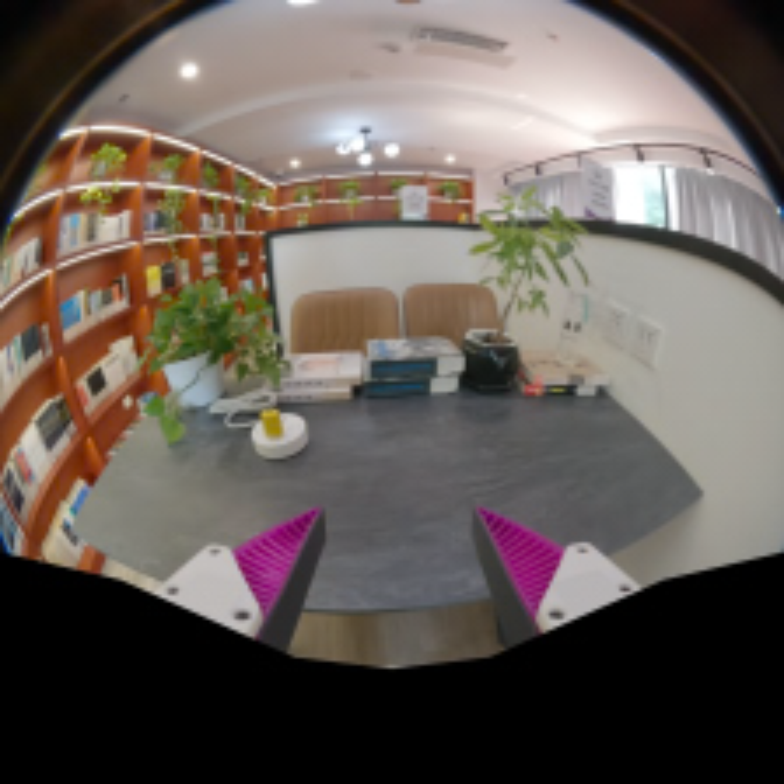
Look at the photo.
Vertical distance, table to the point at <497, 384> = 1.0 inches
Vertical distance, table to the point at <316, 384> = 1.4 inches
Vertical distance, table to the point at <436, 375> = 1.7 inches
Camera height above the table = 12.6 inches
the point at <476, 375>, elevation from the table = 1.5 inches
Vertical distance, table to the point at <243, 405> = 0.9 inches
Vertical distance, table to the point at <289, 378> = 1.9 inches
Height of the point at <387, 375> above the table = 2.0 inches
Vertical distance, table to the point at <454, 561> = 0.0 inches
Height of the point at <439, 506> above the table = 0.0 inches
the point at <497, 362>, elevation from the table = 3.0 inches
